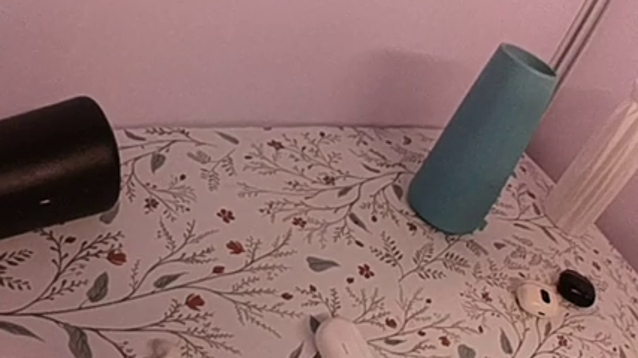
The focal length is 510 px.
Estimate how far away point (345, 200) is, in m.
0.556
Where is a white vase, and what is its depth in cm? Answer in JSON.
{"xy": [616, 151], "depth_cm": 59.9}
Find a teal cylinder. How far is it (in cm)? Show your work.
Pixel: (456, 188)
Edges: (449, 120), (517, 161)
Size in pixels = √((517 − 449)² + (161 − 120)²) = 79 px
True size ≈ 8.5 cm
Distance = focal length × true size ÷ size in pixels = 510 × 8.5 ÷ 79 = 54.9 cm
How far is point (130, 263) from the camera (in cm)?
39.4
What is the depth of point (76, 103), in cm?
36.5
